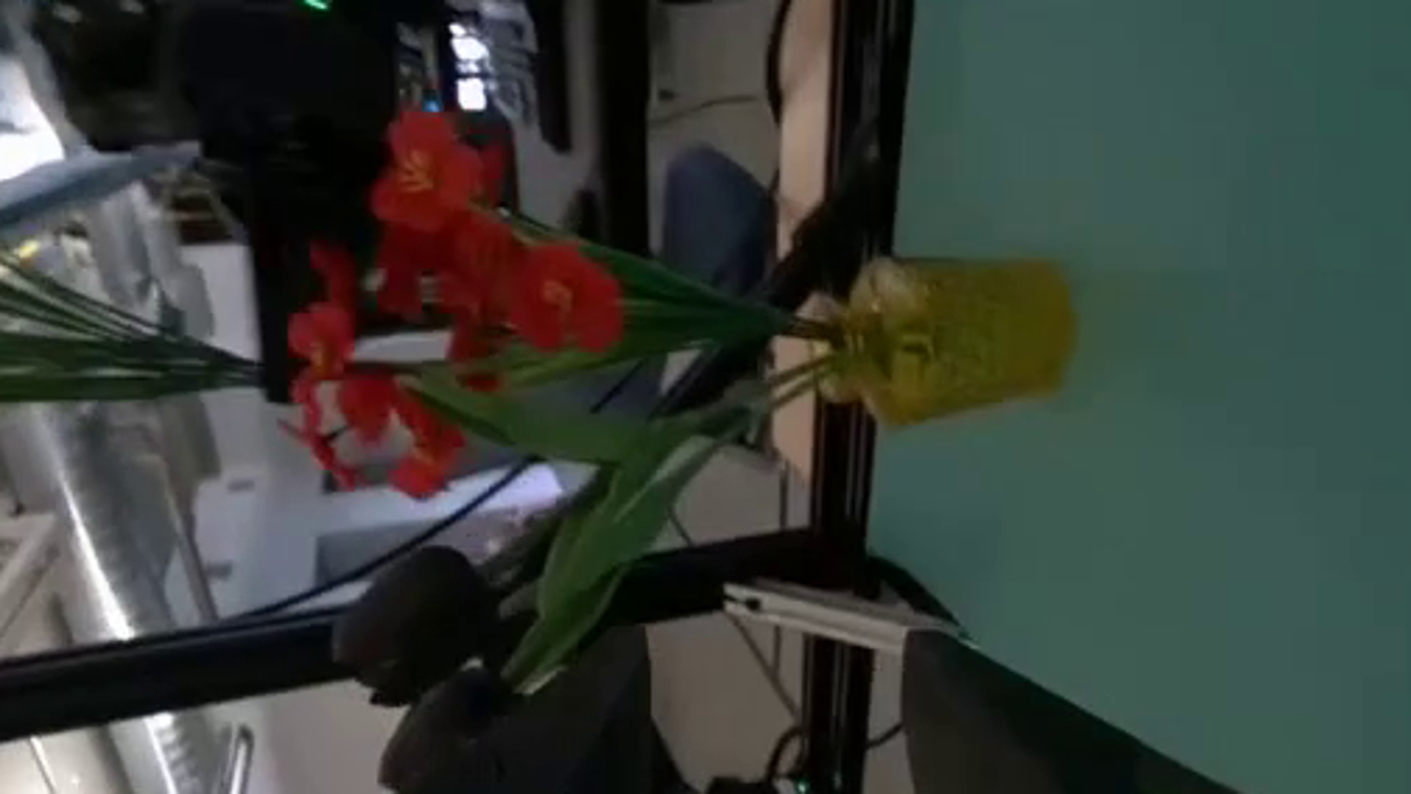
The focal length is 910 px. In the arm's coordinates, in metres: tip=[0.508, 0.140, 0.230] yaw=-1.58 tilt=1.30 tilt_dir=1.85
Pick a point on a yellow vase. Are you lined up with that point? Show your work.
Yellow vase: at (962, 336)
Going straight down, the gripper lands: right of the image
Offset right in the image: about -0.215 m
Offset up in the image: about -0.079 m
Image right, in the arm's axes = (cos(yaw), sin(yaw)) = (cos(-1.58), sin(-1.58)) = (-0.009, -1.000)
Image up, in the arm's axes = (-sin(yaw), cos(yaw)) = (1.000, -0.009)
Move = offset right * image right + offset up * image up = -0.215 * (-0.009, -1.000) + (-0.079) * (1.000, -0.009) = (-0.077, 0.216) m
Target = tip + move = (0.508, 0.140) + (-0.077, 0.216) = (0.431, 0.356) m
Length of the move = sqrt((-0.077)^2 + 0.216^2) = 0.229 m
Lined up (within 0.02 m)? 0.229 >= 0.02, so no
